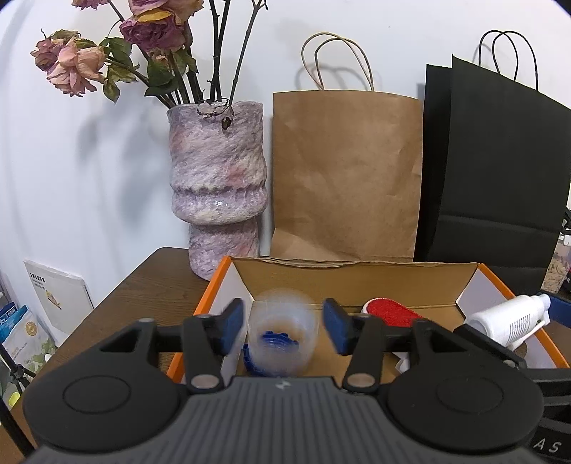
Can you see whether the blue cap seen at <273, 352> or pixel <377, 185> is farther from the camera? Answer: pixel <377, 185>
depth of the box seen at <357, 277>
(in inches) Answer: 11.7 in
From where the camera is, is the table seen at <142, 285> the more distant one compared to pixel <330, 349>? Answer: yes
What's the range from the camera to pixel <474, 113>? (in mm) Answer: 229 mm
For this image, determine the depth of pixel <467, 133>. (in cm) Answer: 24.0 cm
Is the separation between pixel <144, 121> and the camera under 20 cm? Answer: no
